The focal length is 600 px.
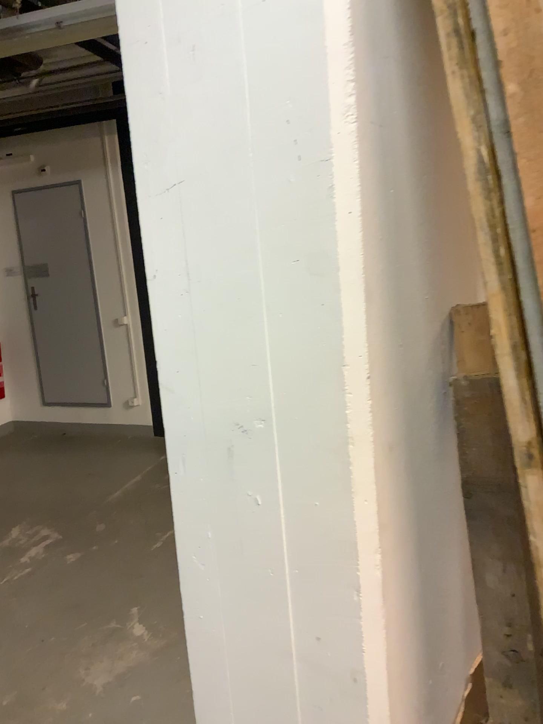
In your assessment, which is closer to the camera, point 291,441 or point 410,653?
point 291,441

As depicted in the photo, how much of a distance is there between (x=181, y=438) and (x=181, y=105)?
0.50m

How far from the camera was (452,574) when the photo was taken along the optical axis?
102cm

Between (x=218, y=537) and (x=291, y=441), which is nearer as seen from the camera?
(x=291, y=441)

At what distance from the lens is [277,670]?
93 cm

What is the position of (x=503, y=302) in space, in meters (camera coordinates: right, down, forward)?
(0.24, -0.05, 0.63)

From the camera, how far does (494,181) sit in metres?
0.62

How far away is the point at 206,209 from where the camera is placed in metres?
0.85

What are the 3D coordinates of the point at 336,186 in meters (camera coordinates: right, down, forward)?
(0.08, -0.20, 0.72)

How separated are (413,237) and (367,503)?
0.37 m

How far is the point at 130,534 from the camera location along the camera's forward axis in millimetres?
3625

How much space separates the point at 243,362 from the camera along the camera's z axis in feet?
2.83

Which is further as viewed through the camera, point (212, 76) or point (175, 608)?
point (175, 608)

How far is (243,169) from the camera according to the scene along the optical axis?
0.80m

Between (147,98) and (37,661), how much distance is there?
7.98ft

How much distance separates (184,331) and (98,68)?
3.47 meters

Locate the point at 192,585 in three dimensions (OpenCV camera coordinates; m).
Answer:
(-0.13, 0.39, 1.02)

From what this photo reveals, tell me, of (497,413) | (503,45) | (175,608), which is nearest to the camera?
(503,45)

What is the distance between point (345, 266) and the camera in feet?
2.42

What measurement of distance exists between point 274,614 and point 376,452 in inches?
12.6

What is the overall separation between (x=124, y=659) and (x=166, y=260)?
212 centimetres

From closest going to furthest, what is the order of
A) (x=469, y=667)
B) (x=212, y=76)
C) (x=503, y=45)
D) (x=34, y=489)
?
(x=503, y=45) → (x=212, y=76) → (x=469, y=667) → (x=34, y=489)

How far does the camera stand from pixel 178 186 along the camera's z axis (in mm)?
881
